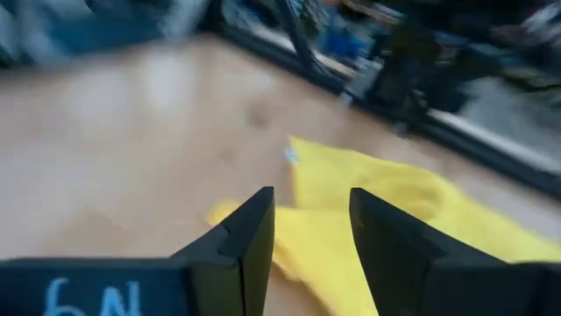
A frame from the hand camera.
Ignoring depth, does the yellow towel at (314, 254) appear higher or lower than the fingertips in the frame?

lower

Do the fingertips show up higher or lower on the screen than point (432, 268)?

higher

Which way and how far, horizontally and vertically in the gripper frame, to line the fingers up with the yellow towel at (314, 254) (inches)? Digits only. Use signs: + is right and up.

[+0.6, -3.8]

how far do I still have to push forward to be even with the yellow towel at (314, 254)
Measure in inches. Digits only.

3.6

